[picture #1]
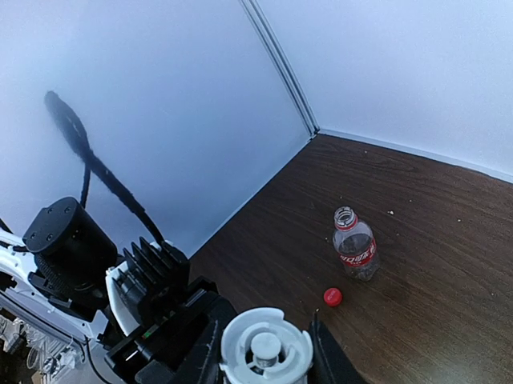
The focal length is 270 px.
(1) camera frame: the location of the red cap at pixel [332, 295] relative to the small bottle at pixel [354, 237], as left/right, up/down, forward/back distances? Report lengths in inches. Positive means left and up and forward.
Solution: +0.4, -4.3, +2.4
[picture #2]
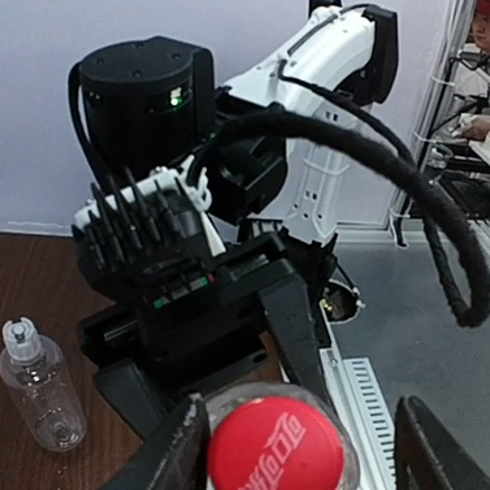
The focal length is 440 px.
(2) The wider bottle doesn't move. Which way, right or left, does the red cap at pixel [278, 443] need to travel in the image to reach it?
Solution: left
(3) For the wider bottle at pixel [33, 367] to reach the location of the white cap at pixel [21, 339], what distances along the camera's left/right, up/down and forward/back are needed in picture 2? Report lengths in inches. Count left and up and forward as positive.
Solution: +0.0, +1.2, -0.4
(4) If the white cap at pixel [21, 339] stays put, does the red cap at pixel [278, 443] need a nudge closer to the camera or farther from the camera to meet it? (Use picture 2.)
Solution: farther
